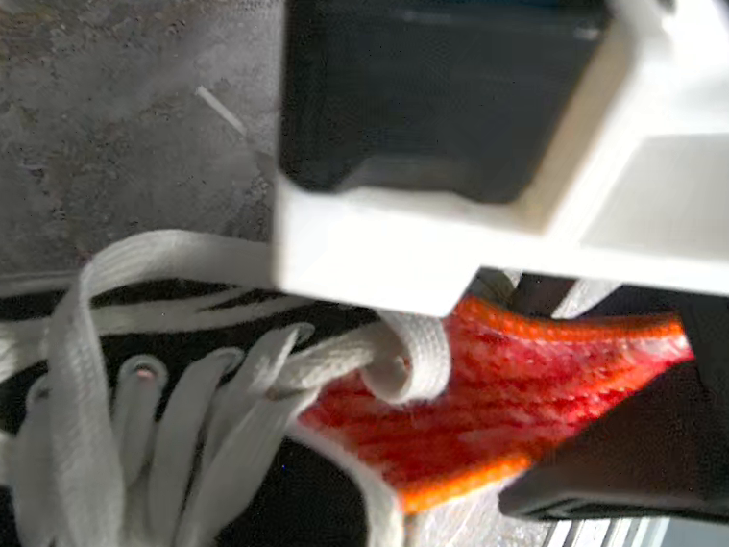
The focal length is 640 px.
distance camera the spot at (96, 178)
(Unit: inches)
8.5 in
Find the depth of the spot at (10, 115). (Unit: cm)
20.3 cm
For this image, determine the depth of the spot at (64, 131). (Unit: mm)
211 mm
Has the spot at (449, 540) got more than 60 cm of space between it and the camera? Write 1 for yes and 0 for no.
0
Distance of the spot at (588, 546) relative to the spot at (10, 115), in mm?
339 mm
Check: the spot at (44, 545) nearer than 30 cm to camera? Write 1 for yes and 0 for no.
1
